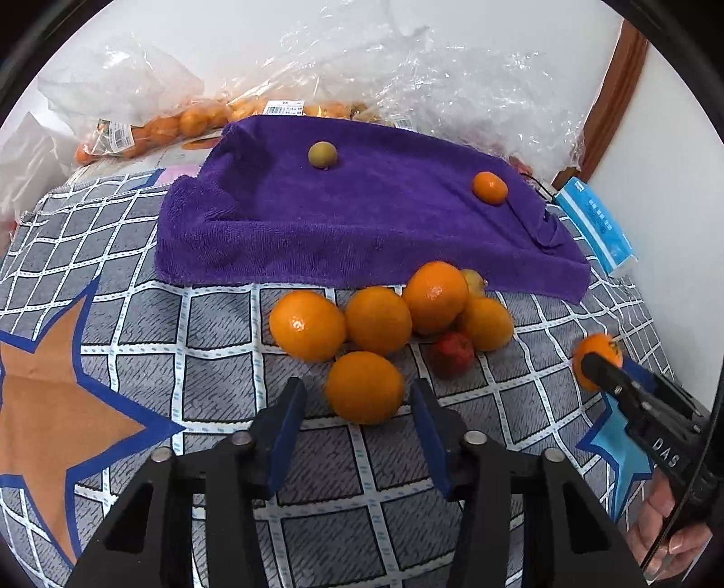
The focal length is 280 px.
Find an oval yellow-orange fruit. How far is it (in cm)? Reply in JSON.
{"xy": [487, 323], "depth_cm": 14.3}
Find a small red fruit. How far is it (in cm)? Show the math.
Position in the image: (451, 354)
Endpoints: (431, 371), (470, 342)
Size in pixels = √((470 - 431)² + (371 - 342)²) = 49 px
True size ≈ 2.6 cm
Depth = focal length · true size / size in pixels = 280 · 2.6 / 49 = 14.9 cm
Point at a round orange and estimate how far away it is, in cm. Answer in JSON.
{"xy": [364, 387], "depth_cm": 10.8}
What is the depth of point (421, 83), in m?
0.259
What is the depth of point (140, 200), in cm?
17.2
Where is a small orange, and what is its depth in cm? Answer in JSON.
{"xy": [489, 188], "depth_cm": 25.5}
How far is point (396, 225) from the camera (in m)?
0.205
